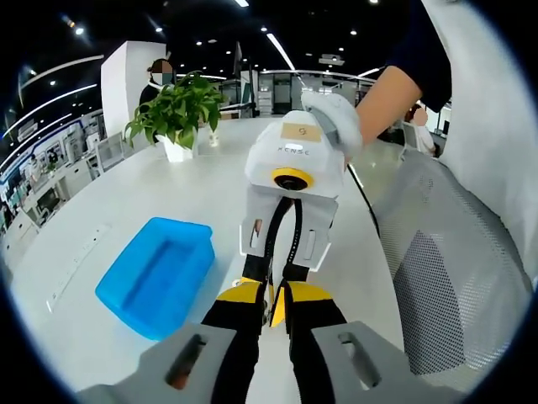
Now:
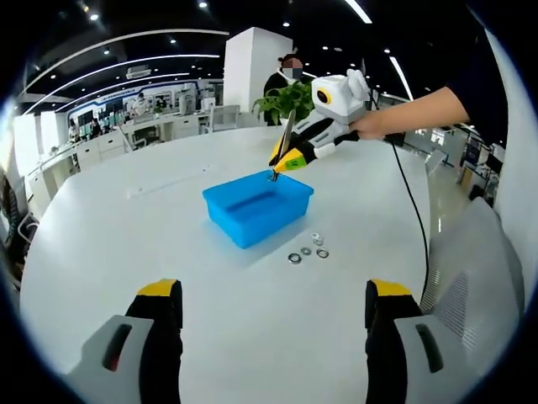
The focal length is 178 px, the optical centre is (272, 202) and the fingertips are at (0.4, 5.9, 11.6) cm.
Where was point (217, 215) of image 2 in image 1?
[120, 314]
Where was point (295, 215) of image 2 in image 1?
[204, 269]
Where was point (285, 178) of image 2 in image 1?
[177, 224]
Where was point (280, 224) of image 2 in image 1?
[192, 291]
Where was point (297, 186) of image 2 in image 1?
[192, 229]
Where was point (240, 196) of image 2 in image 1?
[137, 269]
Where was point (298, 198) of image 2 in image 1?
[199, 244]
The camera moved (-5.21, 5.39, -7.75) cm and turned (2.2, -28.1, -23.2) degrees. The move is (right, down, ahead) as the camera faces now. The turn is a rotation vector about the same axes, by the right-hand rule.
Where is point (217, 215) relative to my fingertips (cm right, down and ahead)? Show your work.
In image 1: (120, 314)
Lens distortion: too large to triangulate
Depth ≈ 27.0 cm
Right of the camera ≈ -8.7 cm
Down from the camera ≈ 2.1 cm
From the fingertips = (right, down, depth) - fingertips = (-8.7, 2.1, 27.0) - (0.4, 5.9, 11.6) = (-9.1, -3.8, 15.4) cm
Between the fingers? no
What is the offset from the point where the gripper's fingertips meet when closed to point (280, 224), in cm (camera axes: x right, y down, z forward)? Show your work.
In image 1: (192, 291)
Lens distortion: too large to triangulate
Depth ≈ 29.2 cm
Right of the camera = (x - centre x) * depth / focal length = (280 - 272) * 29.2 / 178 = 1.3 cm
Down from the camera = (y - centre y) * depth / focal length = (224 - 202) * 29.2 / 178 = 3.6 cm
From the fingertips = (right, down, depth) - fingertips = (1.3, 3.6, 29.2) - (0.4, 5.9, 11.6) = (0.9, -2.3, 17.6) cm
Between the fingers? no
